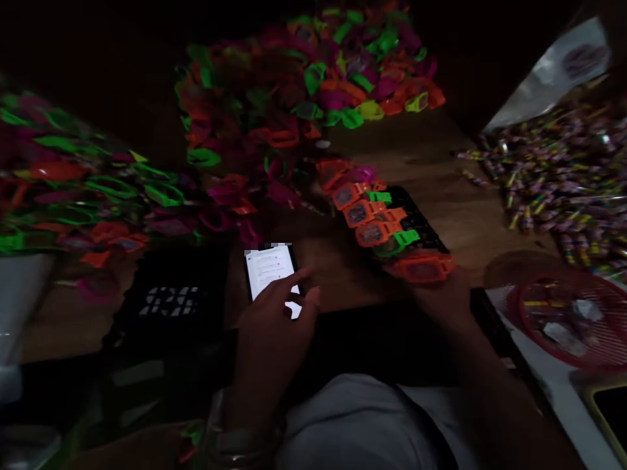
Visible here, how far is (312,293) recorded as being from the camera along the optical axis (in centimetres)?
22.1

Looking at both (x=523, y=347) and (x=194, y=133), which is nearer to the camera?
(x=523, y=347)

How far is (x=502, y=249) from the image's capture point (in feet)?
0.860

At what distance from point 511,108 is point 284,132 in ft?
1.282

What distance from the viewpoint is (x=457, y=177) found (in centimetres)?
32.9

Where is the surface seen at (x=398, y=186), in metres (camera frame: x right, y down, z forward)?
(0.149, -0.113, 0.342)

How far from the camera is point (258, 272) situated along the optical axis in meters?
0.319

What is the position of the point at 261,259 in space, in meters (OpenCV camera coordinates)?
(-0.076, 0.050, 0.329)

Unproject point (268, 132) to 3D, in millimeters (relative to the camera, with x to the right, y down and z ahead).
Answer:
(-82, -259, 414)

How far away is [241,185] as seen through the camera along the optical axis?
37.8 centimetres

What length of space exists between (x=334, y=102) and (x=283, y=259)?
416 millimetres

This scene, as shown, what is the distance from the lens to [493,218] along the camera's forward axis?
282 mm

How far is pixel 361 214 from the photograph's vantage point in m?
0.225

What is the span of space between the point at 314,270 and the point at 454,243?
0.217m

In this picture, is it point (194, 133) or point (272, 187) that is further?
point (194, 133)

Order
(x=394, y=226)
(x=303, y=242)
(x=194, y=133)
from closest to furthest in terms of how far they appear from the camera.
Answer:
1. (x=394, y=226)
2. (x=303, y=242)
3. (x=194, y=133)

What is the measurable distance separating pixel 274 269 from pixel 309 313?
0.131m

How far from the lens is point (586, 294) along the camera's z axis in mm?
227

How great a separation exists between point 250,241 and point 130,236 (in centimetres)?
21.2

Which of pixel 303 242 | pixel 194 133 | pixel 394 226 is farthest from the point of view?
pixel 194 133

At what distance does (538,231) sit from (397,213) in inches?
10.05

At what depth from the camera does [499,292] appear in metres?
0.252
